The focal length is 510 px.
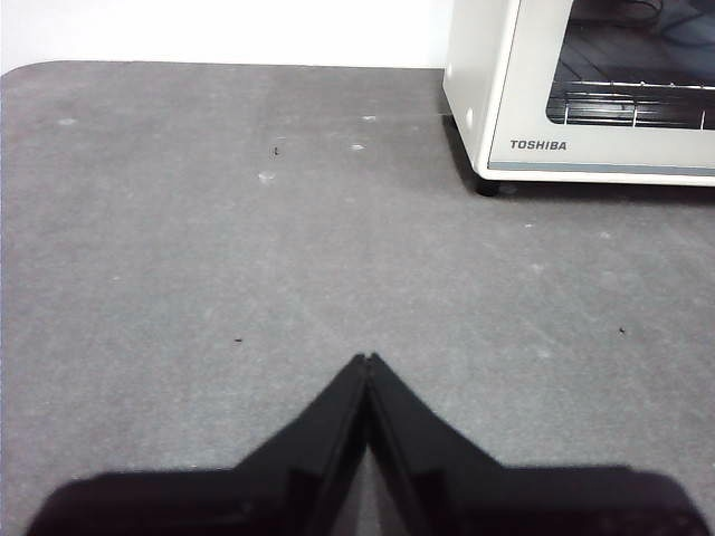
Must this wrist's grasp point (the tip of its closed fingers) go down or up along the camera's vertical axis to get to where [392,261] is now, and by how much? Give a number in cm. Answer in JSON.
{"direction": "up", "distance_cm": 3.4}

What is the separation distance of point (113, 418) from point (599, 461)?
21.8 cm

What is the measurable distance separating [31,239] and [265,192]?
16.1cm

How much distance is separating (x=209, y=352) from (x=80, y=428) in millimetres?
65

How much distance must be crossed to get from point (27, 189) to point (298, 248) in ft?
0.74

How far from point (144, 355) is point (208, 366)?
0.03 metres

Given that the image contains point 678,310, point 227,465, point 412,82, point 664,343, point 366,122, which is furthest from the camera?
point 412,82

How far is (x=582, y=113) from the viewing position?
1.165 feet

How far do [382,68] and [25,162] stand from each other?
0.43 metres

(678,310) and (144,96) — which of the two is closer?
(678,310)

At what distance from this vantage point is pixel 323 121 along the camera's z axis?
0.53 m

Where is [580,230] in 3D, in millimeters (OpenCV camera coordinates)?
(158, -28, 376)

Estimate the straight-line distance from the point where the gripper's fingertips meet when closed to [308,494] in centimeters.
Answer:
5.8

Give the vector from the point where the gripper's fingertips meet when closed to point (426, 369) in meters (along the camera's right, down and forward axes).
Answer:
(0.030, 0.022, 0.139)

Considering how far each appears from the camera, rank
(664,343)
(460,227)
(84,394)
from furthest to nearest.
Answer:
(460,227), (664,343), (84,394)

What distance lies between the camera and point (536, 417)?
9.53 inches

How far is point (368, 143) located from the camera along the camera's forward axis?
48.6 centimetres

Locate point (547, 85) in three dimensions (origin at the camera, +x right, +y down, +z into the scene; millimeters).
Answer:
(122, -124, 343)

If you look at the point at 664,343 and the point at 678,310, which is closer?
the point at 664,343

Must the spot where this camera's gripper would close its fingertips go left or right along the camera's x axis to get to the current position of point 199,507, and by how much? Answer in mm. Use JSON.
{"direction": "left", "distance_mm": 18}

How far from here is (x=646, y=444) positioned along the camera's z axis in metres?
0.23

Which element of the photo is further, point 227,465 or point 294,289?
point 294,289

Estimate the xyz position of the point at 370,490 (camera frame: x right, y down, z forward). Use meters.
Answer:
(0.002, 0.091, 0.208)

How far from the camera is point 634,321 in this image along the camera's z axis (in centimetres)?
29.9

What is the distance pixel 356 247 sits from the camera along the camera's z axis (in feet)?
1.14

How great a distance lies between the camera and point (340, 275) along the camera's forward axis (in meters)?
0.32

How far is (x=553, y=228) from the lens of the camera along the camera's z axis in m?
0.38
